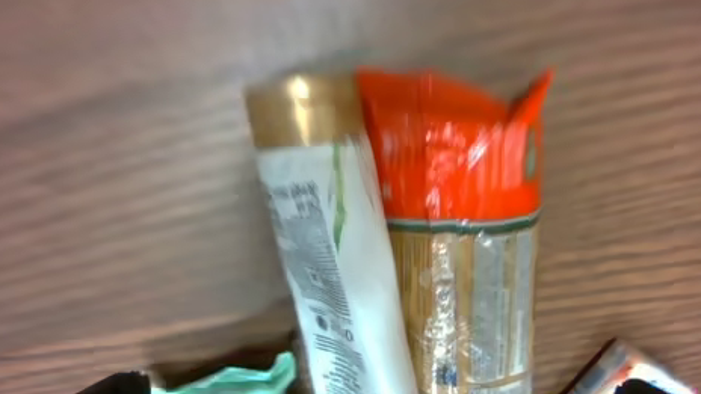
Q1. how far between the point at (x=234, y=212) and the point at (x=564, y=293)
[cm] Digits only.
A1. 18.0

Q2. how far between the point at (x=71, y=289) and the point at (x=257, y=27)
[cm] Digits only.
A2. 15.5

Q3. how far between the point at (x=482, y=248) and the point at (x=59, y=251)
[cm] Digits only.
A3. 20.0

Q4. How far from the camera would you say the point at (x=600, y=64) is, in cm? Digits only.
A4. 23.7

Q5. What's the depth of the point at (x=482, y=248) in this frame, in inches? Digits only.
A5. 8.4

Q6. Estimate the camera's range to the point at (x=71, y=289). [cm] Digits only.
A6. 24.5

